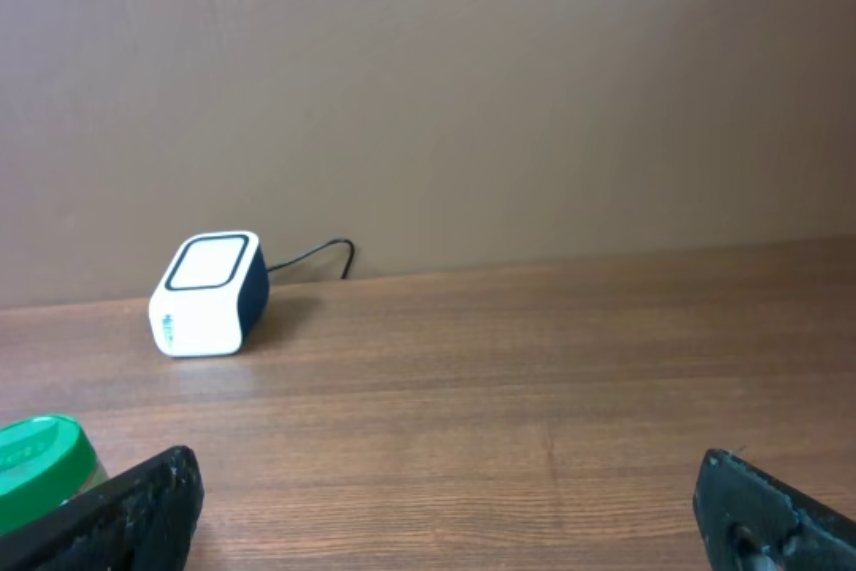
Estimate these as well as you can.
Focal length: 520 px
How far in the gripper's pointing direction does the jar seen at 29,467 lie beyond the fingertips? Looks like 0.120 metres.
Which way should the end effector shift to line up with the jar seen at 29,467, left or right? Left.
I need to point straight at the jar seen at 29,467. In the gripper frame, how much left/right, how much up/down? Shift 0.210 metres left and 0.118 metres down.
